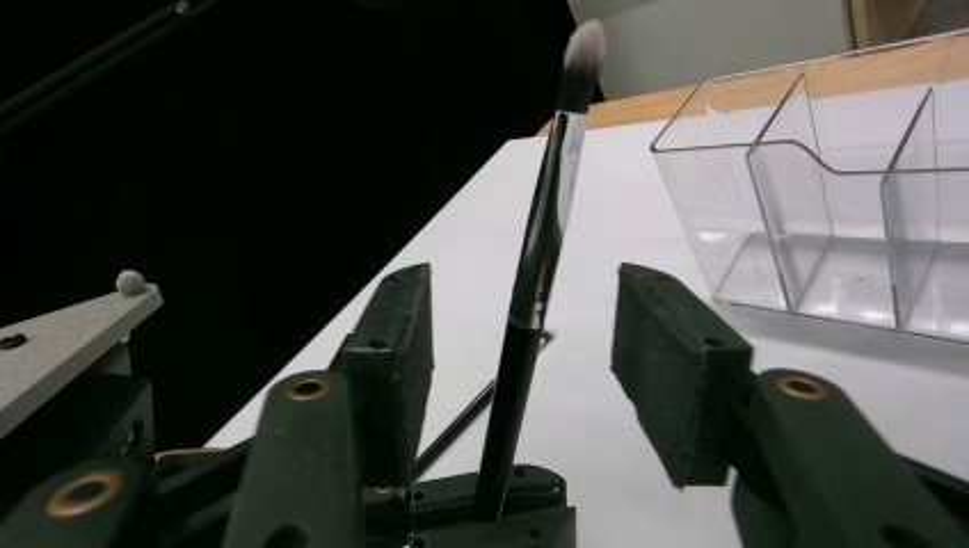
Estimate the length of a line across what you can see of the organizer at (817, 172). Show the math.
Actual size ≈ 11.2 cm
Edges: (810, 65), (810, 316)
Size in the image = 316 − 65 = 251 px
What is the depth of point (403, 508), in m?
0.130
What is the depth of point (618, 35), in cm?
152.5
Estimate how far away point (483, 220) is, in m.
0.489
